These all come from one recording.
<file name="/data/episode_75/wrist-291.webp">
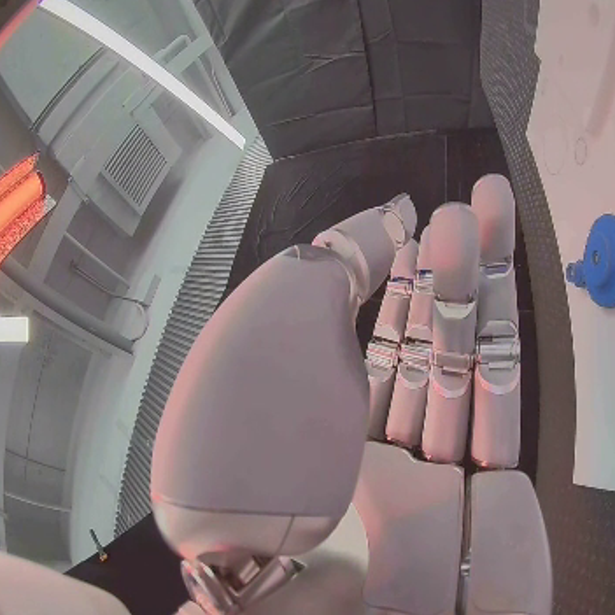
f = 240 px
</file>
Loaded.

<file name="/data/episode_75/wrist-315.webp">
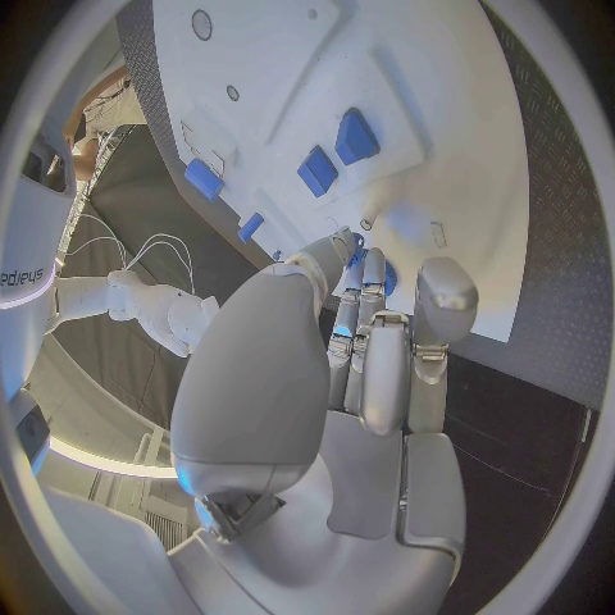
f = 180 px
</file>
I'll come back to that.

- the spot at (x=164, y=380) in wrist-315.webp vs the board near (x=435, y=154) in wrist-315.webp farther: The spot at (x=164, y=380) in wrist-315.webp
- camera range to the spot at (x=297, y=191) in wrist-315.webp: 6 inches
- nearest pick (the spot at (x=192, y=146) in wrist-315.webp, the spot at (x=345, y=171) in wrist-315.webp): The spot at (x=345, y=171) in wrist-315.webp
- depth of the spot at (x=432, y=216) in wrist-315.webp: 4 inches
